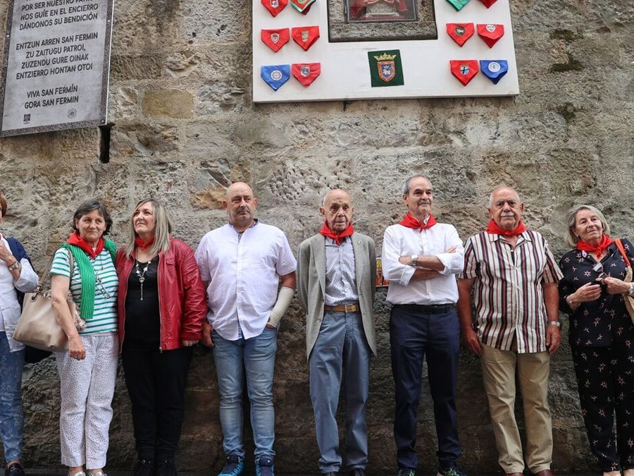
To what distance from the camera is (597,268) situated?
3325 millimetres

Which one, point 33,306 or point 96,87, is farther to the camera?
point 96,87

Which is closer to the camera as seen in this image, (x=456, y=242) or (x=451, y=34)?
(x=456, y=242)

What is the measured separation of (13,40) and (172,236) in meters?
1.95

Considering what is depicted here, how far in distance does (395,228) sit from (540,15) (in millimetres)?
1930

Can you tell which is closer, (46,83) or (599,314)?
(599,314)

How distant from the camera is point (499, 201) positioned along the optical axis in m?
3.42

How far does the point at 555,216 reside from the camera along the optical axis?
381 centimetres

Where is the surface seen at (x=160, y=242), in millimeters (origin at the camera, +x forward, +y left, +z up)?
(3323, 864, -27)

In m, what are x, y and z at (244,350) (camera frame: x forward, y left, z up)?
(3.32, 0.40, -0.62)

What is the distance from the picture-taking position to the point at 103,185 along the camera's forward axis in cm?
392

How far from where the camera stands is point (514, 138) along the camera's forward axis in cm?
391

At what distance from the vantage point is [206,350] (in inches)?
144

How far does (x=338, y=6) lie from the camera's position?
160 inches

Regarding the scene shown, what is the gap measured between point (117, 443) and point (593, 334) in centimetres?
279

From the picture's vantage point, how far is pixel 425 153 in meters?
3.89

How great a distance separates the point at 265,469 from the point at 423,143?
220 cm

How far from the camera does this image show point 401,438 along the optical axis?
3151 mm

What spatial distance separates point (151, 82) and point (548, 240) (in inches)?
110

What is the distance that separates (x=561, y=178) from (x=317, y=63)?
1.75m

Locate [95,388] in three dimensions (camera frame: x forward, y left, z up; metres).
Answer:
(3.11, 1.14, -0.78)
